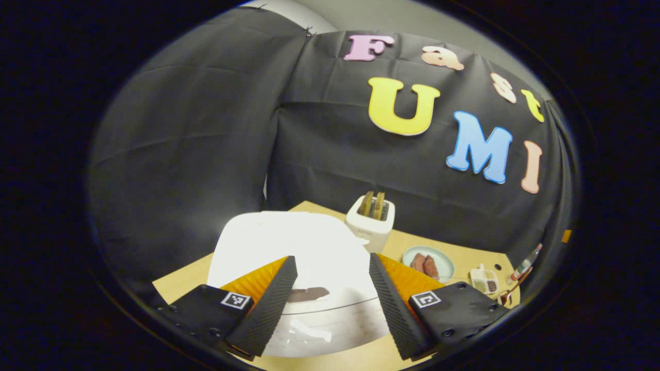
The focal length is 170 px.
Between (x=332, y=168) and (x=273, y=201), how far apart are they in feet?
1.729

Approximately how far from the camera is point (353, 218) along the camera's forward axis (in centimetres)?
45.9

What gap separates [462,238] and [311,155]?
1012mm

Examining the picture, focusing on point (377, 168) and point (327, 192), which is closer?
point (377, 168)

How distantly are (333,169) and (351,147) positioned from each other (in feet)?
0.551

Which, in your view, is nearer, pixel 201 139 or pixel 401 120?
pixel 201 139

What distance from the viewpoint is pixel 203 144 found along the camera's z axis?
0.558 metres

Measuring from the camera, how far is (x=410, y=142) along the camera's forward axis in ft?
2.253

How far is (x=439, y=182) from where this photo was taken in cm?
66.4

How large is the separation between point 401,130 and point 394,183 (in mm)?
300

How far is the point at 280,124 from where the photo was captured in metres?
0.933

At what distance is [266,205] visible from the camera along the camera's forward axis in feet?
3.542

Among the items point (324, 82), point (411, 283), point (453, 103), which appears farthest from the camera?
point (324, 82)

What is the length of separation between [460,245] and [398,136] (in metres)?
0.757

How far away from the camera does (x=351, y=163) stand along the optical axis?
0.825m

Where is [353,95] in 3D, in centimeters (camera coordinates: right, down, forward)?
(11.9, -54.8, 73.0)

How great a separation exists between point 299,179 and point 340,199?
280mm

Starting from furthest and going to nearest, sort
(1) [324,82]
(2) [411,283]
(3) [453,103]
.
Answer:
1. (1) [324,82]
2. (3) [453,103]
3. (2) [411,283]

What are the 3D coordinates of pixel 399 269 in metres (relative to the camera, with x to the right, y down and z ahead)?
(0.056, 0.075, 0.110)

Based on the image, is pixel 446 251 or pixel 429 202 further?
pixel 429 202

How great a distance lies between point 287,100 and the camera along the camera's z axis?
0.876 m

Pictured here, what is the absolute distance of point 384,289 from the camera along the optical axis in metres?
0.092

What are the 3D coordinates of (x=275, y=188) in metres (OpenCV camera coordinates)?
(-0.371, 0.003, 1.063)
